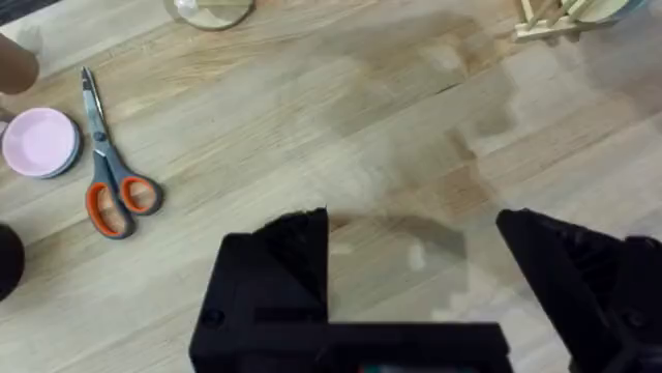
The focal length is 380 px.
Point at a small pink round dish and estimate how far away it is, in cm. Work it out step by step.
Position in the image: (40, 142)
Edges: (41, 108), (41, 177)
Size in the image = 177 - 108 = 69 px
True size: about 8.0 cm
Distance from the camera = focal length * true size / size in the image = 380 * 8.0 / 69 = 44.1 cm
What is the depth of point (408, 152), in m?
0.434
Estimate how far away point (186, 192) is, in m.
0.428
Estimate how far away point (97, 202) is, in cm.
42.2
